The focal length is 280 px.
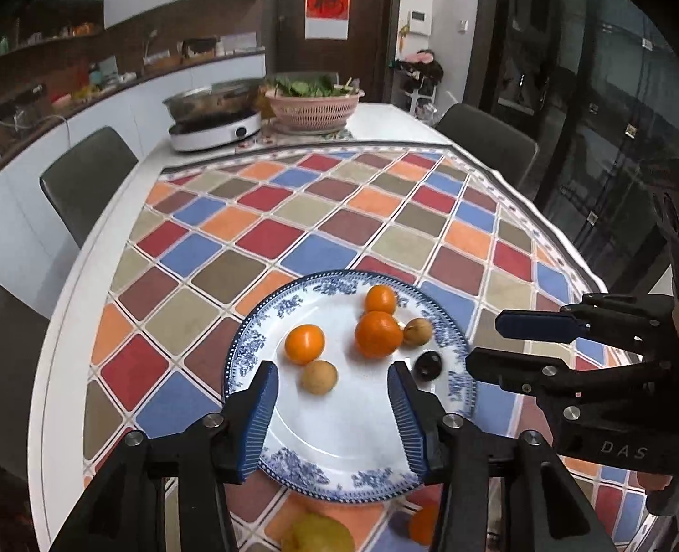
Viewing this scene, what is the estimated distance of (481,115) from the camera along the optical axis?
654 millimetres

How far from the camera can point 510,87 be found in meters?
1.755

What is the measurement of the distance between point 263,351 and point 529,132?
174.0cm

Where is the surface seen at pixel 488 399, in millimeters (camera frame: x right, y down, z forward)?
(137, 110, 212)

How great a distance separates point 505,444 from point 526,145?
2.449 ft

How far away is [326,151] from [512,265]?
0.422m

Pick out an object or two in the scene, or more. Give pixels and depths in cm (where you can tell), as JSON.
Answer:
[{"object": "checked cloth", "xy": [290, 224], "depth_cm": 36.8}, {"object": "yellow-green fruit", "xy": [316, 547]}, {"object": "blue-and-white plate", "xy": [336, 448], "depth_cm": 18.1}]

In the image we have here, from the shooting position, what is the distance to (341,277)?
0.945ft

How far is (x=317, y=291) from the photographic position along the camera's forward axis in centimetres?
27.7

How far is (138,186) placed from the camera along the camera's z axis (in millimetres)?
472

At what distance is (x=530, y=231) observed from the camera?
41.3cm

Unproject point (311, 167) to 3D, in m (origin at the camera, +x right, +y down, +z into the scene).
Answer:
(-0.052, -0.202, 0.494)

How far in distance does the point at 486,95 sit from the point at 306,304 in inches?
76.97

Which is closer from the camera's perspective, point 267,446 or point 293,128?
point 267,446

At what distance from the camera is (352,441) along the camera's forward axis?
7.30 inches

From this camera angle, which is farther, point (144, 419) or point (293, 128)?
point (293, 128)

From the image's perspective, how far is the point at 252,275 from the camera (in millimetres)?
304

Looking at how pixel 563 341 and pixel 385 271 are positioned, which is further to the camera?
pixel 385 271
